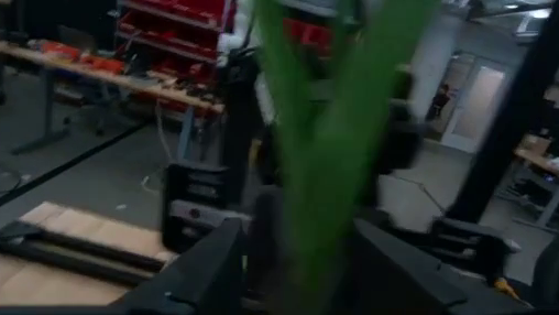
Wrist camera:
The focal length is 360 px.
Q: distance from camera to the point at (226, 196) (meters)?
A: 0.212 m
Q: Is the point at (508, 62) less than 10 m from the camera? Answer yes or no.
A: yes
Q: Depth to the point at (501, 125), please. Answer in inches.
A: 19.3 in
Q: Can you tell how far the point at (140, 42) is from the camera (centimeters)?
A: 378.1 cm
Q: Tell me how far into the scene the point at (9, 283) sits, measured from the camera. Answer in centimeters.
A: 54.3 cm
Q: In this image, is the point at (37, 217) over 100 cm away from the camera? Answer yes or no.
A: no
